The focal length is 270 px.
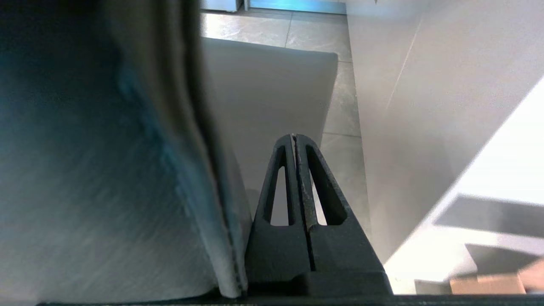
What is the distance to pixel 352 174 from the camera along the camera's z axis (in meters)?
1.044

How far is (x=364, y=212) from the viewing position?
92.9 cm

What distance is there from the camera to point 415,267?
678 millimetres

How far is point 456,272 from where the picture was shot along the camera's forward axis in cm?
65.0

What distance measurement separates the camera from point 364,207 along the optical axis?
0.942m
